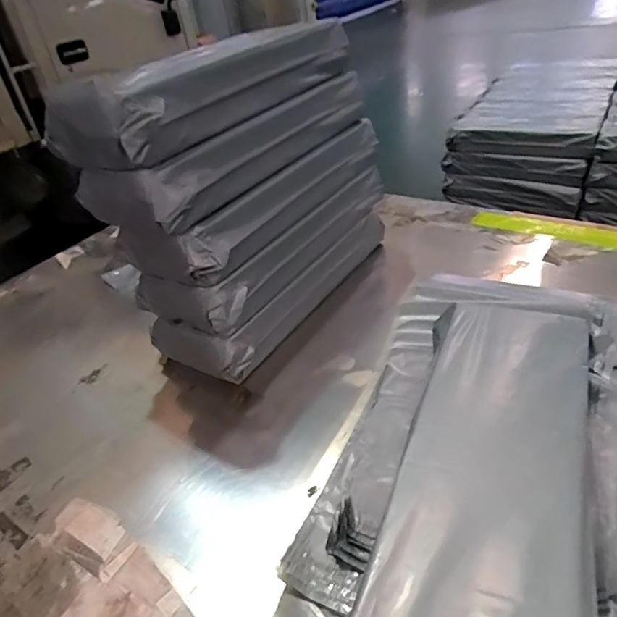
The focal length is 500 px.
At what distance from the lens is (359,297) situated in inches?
48.53

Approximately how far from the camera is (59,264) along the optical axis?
1375mm

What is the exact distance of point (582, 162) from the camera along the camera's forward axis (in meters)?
2.239

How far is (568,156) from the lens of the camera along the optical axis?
2249 mm

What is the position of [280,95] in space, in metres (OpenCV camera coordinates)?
(-0.058, -0.445, 1.037)

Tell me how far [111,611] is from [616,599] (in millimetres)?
604

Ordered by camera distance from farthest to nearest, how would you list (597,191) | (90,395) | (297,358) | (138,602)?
(597,191)
(297,358)
(90,395)
(138,602)

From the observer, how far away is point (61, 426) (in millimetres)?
887

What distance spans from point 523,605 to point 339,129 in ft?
3.278

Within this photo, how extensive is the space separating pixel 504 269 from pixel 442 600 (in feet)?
2.780

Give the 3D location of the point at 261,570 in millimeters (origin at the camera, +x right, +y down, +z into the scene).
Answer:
(-62, 344, 650)

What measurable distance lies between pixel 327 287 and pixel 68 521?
27.29 inches

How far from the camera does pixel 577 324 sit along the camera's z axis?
80.0cm

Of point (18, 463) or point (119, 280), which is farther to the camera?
point (119, 280)

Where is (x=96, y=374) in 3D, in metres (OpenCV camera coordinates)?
(-0.435, 0.134, 1.016)

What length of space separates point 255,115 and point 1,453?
2.536 feet

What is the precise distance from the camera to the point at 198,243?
817mm

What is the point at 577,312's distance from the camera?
92.9cm

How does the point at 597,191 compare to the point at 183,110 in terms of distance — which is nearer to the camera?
the point at 183,110

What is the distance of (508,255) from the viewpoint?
1221 mm

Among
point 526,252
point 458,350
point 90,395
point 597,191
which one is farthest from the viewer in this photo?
point 597,191

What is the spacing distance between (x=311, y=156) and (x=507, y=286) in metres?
0.526

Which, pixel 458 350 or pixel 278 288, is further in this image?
pixel 278 288
